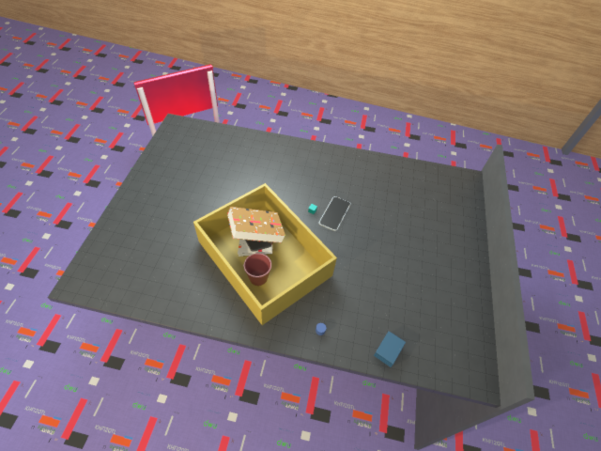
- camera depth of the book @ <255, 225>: 132cm
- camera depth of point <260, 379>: 201cm
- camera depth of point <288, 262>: 140cm
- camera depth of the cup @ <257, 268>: 136cm
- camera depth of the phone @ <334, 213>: 153cm
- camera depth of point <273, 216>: 140cm
